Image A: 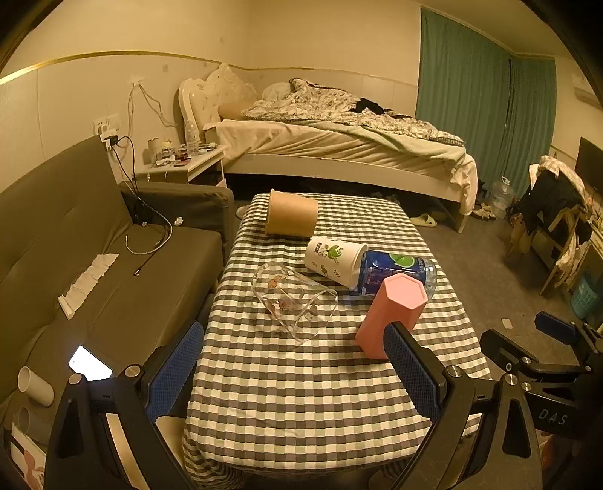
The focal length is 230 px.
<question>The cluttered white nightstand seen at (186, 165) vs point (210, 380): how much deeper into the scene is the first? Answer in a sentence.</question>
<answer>From the camera, the cluttered white nightstand seen at (186, 165) is more distant than point (210, 380) by 751 mm.</answer>
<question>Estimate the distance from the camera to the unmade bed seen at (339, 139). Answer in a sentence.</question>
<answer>The unmade bed seen at (339, 139) is at a depth of 1281 mm.</answer>
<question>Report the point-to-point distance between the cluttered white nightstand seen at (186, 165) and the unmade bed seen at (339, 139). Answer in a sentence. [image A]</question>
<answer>The distance separating the cluttered white nightstand seen at (186, 165) and the unmade bed seen at (339, 139) is roughly 906 mm.</answer>
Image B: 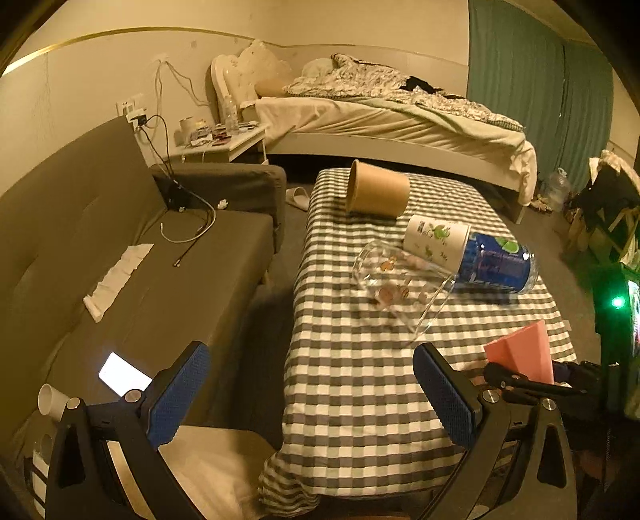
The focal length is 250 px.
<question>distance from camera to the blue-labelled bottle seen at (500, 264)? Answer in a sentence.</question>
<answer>The z-distance from the camera to the blue-labelled bottle seen at (500, 264) is 234 mm.</answer>
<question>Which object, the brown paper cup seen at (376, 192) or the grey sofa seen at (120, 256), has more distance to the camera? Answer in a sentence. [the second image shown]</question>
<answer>Ranking the brown paper cup seen at (376, 192) and the grey sofa seen at (120, 256) by depth, the farther comes out as the grey sofa.</answer>
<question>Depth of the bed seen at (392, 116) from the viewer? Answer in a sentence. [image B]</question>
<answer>The z-distance from the camera to the bed seen at (392, 116) is 1117 mm.</answer>
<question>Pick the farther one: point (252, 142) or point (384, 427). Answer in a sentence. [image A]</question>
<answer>Out of point (252, 142) and point (384, 427), the one further from the camera is point (252, 142).</answer>
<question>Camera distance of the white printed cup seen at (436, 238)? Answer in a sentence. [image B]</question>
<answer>The depth of the white printed cup seen at (436, 238) is 271 mm.</answer>
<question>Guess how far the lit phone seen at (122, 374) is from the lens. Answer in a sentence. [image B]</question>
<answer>Along the camera's viewing axis, the lit phone seen at (122, 374) is 379 mm out.</answer>
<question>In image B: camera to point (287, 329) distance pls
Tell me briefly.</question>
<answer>The distance from the camera to point (287, 329) is 849 mm.</answer>
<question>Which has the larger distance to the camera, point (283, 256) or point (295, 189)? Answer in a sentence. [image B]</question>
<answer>Of point (283, 256) and point (295, 189), the one sitting further away is point (295, 189).</answer>
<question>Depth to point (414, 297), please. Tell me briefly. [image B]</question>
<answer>Point (414, 297) lies at roughly 271 mm from the camera.</answer>
